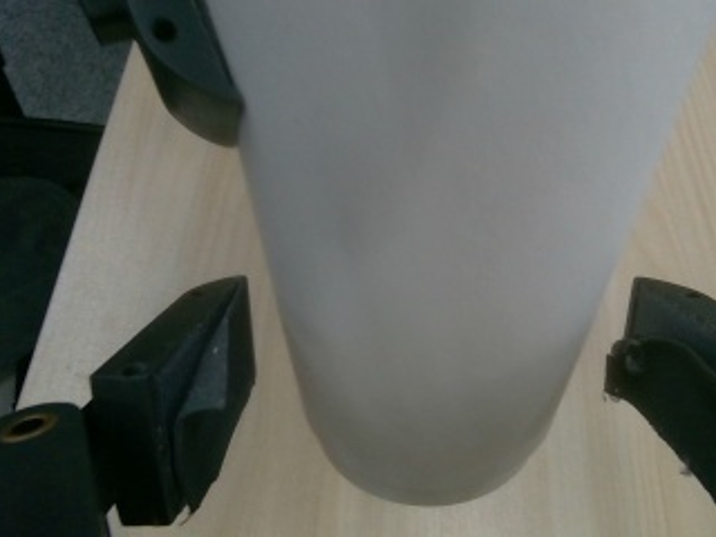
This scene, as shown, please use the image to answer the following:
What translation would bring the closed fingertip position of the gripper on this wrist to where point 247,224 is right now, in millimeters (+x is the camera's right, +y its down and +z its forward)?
(-62, -25, 94)

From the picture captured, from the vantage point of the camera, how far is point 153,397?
65 millimetres

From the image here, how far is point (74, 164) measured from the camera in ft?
1.28

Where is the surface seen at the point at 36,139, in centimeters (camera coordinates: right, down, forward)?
(-24.8, -10.0, 39.4)

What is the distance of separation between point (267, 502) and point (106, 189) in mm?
137

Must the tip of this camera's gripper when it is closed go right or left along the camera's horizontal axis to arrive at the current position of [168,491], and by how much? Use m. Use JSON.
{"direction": "left", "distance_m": 0.043}

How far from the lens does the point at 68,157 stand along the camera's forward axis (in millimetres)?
392

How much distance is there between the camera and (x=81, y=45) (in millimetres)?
968

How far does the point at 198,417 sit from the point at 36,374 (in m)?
0.14

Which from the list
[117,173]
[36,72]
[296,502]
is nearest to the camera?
[296,502]

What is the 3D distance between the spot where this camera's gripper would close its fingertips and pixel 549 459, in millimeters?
115

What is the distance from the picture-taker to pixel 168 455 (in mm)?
68

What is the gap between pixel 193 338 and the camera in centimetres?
7.5

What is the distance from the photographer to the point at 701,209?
24.0 cm

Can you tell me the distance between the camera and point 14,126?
397mm

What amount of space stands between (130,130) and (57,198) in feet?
0.46

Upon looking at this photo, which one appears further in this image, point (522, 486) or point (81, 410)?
point (522, 486)

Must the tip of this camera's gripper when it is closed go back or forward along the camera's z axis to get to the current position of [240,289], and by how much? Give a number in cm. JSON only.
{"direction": "back", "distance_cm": 2.0}

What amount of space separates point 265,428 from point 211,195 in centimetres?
9.7

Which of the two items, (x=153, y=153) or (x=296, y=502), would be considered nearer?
(x=296, y=502)

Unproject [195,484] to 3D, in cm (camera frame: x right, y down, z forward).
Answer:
(-2.3, 3.1, 7.2)

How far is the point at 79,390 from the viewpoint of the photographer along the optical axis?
17.4cm

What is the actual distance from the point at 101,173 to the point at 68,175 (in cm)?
21.7

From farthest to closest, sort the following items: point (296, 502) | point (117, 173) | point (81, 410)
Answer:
point (117, 173)
point (296, 502)
point (81, 410)

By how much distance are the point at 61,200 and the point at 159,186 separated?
15.6 cm

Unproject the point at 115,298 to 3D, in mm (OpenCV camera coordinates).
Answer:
(-90, 11, 188)

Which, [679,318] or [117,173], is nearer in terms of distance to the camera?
[679,318]
